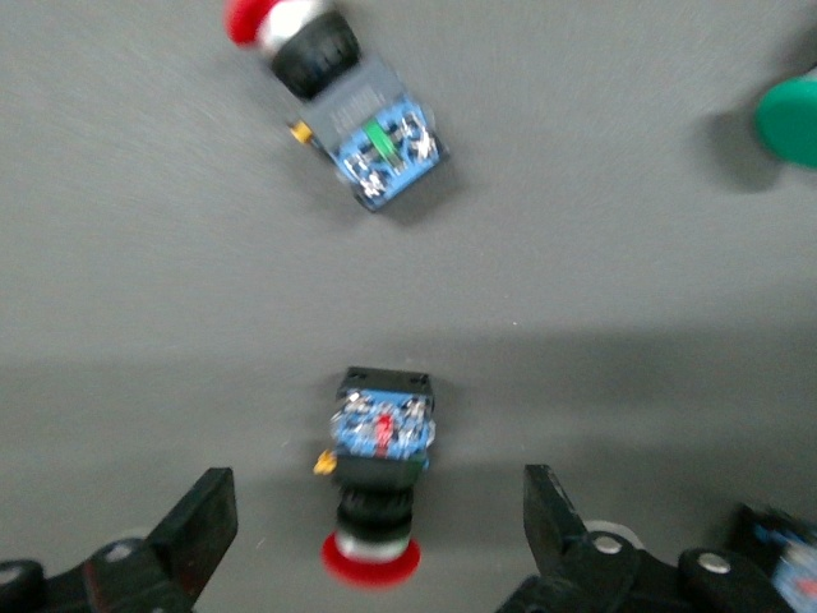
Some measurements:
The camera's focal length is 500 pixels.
1. In a mirror-image copy of the picture, is the red-capped button at 373,492 farther right than the green cap at 792,115?
yes
2. Counting pixel columns from the left edge, does the red-capped button at 373,492 sit in a higher-numbered column than the green cap at 792,115?
no
